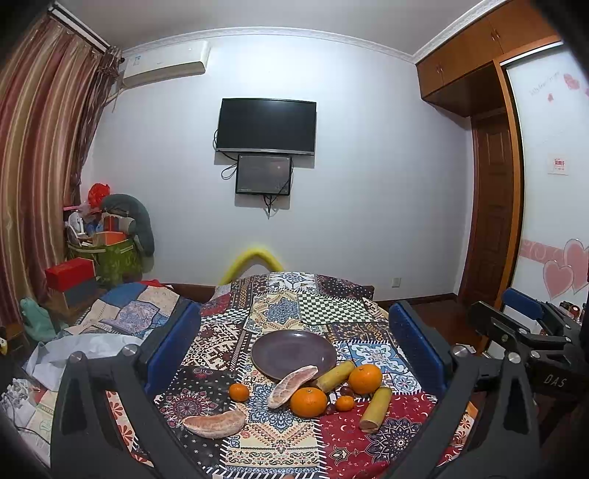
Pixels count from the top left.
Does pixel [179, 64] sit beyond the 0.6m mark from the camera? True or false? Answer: true
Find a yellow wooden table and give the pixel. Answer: I can't answer that: there isn't a yellow wooden table in the photo.
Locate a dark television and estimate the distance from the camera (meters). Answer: [266, 125], 1.5m
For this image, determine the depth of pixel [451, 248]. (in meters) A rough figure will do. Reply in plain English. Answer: It's about 1.9m away.
